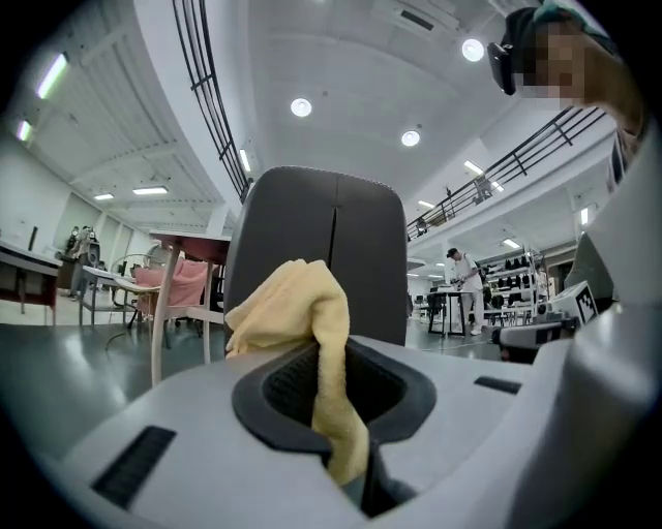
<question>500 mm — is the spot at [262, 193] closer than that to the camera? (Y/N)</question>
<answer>Y.</answer>
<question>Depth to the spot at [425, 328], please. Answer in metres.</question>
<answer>About 3.205 m.</answer>
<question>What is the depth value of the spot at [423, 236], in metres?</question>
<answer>Somewhere near 4.689 m.</answer>
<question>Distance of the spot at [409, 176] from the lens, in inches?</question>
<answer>I'd estimate 223.7 in.</answer>
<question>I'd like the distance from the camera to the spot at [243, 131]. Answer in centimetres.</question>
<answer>Looks like 318.0 cm.</answer>
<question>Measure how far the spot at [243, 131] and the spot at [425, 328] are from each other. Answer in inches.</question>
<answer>I get 271.6 in.</answer>
